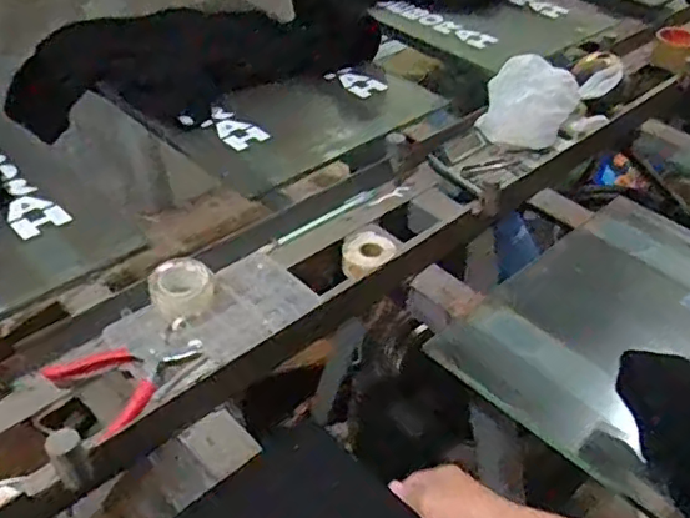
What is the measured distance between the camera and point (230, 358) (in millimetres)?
721

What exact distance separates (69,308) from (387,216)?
409 millimetres

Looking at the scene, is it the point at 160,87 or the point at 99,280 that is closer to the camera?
the point at 99,280

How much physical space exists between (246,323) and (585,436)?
367 mm

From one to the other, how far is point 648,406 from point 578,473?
0.093 metres

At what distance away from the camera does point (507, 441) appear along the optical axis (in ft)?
2.139

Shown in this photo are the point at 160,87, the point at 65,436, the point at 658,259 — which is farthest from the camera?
the point at 160,87

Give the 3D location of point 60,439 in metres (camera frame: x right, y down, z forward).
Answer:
(-0.228, 0.147, 0.599)

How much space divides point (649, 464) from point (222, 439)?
0.405m

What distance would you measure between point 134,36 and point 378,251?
2.419 feet

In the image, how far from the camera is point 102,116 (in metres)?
1.230

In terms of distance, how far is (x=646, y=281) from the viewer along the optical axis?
0.800 metres

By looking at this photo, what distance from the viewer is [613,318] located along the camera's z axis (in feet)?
2.612

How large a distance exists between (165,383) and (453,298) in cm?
32.6

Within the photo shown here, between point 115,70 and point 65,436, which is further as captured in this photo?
point 115,70

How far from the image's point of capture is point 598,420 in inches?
26.05

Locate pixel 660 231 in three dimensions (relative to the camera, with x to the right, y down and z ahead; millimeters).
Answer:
(405, -35, 851)

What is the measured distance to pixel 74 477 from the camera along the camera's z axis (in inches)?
23.67

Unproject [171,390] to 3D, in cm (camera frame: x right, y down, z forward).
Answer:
(-15.9, 12.2, 67.5)

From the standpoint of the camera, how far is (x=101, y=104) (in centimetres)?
121.8

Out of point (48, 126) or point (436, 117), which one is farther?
point (48, 126)

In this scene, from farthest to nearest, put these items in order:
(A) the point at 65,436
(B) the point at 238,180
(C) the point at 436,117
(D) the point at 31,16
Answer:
1. (D) the point at 31,16
2. (C) the point at 436,117
3. (B) the point at 238,180
4. (A) the point at 65,436

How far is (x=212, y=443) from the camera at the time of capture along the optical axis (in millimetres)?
667
